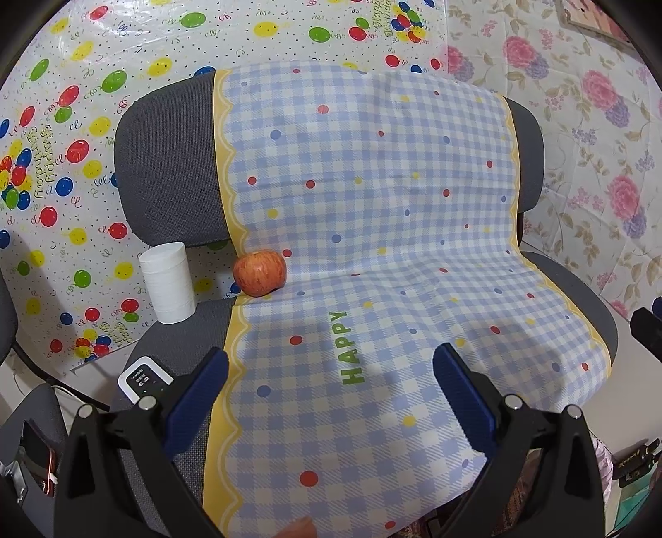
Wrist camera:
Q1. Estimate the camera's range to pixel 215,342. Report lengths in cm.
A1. Approximately 30.7 cm.

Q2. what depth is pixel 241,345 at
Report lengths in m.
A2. Approximately 0.303 m.

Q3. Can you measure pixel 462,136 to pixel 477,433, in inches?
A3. Close to 19.1 in.

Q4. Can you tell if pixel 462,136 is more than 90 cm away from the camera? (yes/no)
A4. no

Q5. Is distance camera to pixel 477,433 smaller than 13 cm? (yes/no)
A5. yes

